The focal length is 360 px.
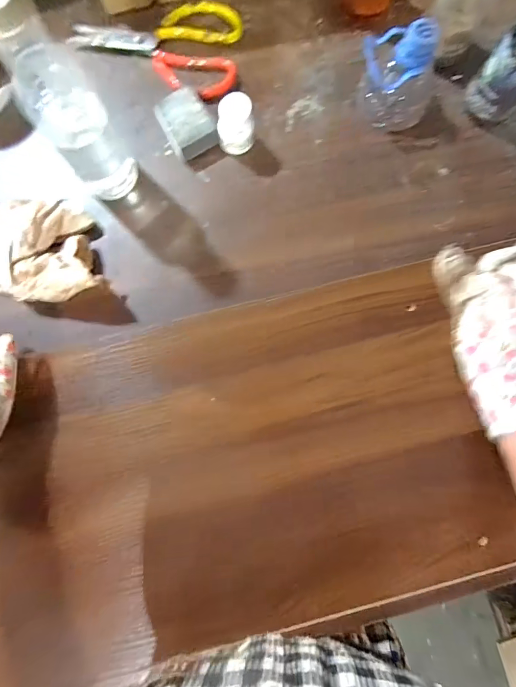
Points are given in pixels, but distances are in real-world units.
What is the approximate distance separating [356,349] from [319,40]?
39.0cm

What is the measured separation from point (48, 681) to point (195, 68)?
69.0 centimetres

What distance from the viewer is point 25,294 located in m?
0.388

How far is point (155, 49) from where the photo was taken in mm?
446

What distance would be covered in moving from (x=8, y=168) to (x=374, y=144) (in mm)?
454

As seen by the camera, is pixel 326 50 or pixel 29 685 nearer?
pixel 29 685

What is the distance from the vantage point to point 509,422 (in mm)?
346

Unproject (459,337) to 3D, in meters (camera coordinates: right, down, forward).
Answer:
(0.216, -0.006, 0.386)

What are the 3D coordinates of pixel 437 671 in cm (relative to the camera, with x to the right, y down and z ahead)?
(52.1, 95.6, 104.9)

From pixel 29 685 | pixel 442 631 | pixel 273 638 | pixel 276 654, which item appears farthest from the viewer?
pixel 442 631

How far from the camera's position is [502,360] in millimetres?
351

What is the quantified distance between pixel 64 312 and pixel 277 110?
355 mm

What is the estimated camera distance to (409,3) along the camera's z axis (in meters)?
0.462

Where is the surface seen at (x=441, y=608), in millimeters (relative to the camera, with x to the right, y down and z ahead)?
(553, 802, 1090)

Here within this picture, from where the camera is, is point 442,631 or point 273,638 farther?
point 442,631

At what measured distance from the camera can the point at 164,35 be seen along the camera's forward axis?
1.444 feet

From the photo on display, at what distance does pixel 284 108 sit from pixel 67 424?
1.490ft

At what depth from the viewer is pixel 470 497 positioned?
396 mm

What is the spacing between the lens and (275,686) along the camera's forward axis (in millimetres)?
214

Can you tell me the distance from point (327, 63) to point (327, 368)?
1.251 feet

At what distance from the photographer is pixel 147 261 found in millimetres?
422

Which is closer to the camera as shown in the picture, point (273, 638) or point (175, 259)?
point (273, 638)

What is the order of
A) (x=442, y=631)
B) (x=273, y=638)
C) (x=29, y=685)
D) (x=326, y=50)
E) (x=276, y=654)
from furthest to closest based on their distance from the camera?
(x=442, y=631), (x=326, y=50), (x=29, y=685), (x=273, y=638), (x=276, y=654)
